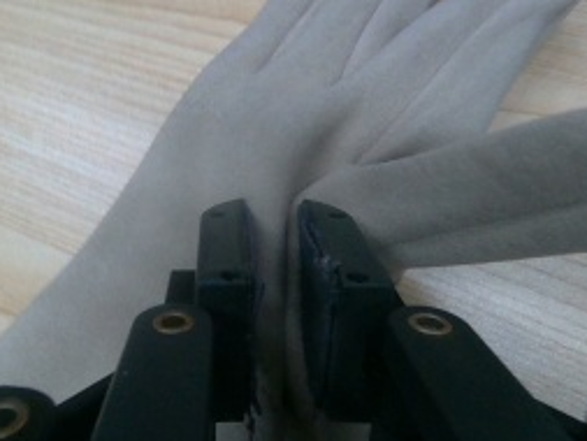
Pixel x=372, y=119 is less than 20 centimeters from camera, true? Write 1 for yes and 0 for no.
1
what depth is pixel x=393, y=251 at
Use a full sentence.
Along the camera's viewing axis, pixel x=393, y=251 is 10 centimeters out.
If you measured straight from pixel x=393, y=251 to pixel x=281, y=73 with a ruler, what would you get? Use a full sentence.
The Euclidean distance from pixel x=393, y=251 to pixel x=281, y=73 measures 5 centimeters.
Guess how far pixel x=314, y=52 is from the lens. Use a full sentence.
Judging by eye, pixel x=314, y=52 is 13 centimeters from the camera.
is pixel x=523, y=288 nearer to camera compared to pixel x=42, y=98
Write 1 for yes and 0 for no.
1
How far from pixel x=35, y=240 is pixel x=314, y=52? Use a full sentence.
The straight-line distance between pixel x=314, y=52 and pixel x=35, y=240 is 9 centimeters.
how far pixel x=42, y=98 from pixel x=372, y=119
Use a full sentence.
Pixel x=42, y=98 and pixel x=372, y=119 sit about 9 centimeters from each other.
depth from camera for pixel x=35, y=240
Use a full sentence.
Pixel x=35, y=240 has a depth from the camera of 12 centimeters.
